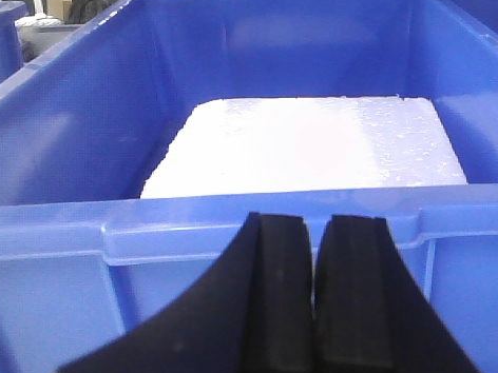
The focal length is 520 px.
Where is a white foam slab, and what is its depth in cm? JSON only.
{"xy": [238, 144], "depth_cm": 45.4}
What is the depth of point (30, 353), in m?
0.247
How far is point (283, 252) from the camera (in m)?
0.102
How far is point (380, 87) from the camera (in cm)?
66.3
